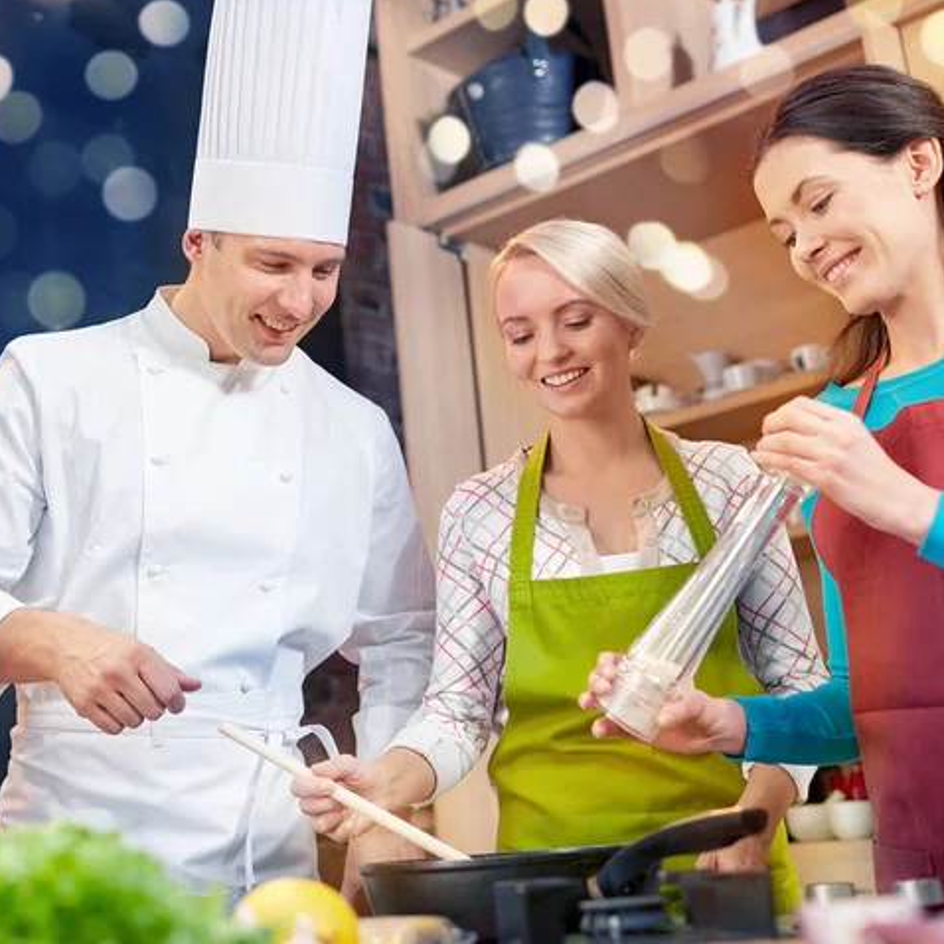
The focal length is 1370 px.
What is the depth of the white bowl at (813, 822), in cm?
268.8
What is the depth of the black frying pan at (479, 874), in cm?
94.9
